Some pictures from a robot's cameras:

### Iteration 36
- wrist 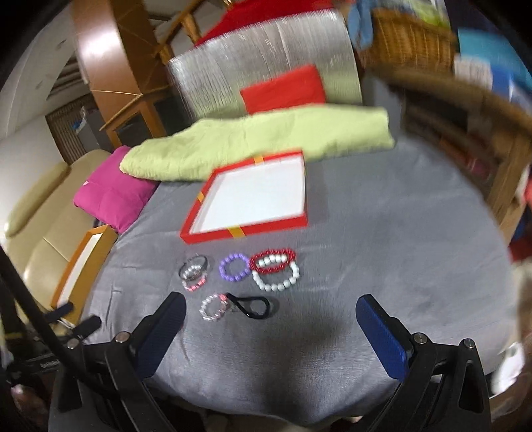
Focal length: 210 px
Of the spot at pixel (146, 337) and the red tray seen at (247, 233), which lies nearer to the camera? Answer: the spot at pixel (146, 337)

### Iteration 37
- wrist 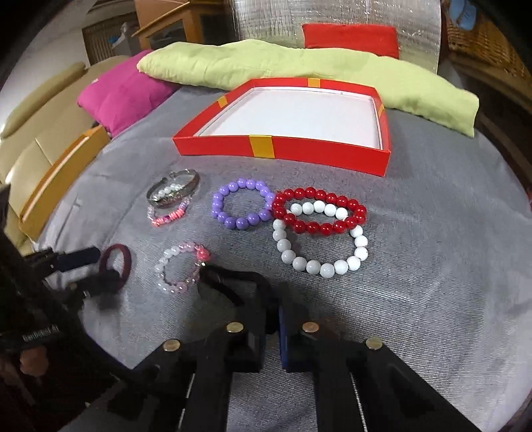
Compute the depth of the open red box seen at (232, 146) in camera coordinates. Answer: 21.2 cm
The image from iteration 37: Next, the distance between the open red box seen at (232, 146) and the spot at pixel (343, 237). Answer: 15.5 cm
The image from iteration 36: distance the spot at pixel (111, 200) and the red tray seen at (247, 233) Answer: 55.9 cm
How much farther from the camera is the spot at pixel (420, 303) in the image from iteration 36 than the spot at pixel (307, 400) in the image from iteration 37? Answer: 12.5 cm
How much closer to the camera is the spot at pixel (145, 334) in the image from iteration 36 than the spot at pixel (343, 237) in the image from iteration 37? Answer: 7.8 cm
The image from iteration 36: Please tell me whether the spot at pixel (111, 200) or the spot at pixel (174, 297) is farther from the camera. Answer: the spot at pixel (111, 200)
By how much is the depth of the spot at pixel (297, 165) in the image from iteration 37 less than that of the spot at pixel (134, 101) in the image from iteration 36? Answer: 53.3 cm
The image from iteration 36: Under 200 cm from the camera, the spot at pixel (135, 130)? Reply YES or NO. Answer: YES
